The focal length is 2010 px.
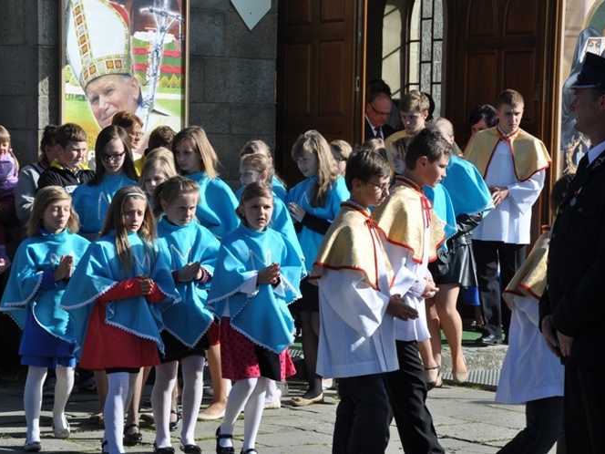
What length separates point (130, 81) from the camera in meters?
15.5

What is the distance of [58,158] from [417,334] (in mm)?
4230

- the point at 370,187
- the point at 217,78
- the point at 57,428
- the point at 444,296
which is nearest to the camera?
the point at 370,187

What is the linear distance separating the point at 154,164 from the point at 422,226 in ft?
9.39

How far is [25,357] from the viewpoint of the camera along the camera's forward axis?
10.9 metres

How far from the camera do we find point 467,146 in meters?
16.1

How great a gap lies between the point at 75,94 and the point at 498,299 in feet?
12.0

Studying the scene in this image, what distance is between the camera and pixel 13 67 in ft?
49.1

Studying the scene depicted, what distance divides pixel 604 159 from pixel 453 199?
6586 millimetres

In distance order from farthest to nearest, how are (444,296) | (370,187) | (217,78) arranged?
(217,78) → (444,296) → (370,187)

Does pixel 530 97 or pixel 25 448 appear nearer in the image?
pixel 25 448

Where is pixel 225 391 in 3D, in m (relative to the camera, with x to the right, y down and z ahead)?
(-0.46, 0.99, 12.10)

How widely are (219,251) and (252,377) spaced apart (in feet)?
2.36

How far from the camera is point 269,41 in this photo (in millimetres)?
17186

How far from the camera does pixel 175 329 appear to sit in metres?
10.8

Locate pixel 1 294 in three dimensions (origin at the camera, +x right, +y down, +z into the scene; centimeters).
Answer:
(-209, 47, 1393)

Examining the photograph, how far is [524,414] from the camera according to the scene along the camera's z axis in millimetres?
12330

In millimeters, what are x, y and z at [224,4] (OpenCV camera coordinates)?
(-647, -1850, 16650)

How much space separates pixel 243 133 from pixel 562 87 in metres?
2.72

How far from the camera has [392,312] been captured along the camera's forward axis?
8.95 metres

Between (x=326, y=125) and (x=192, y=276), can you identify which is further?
(x=326, y=125)

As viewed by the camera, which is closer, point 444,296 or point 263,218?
point 263,218

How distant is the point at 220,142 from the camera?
55.0ft
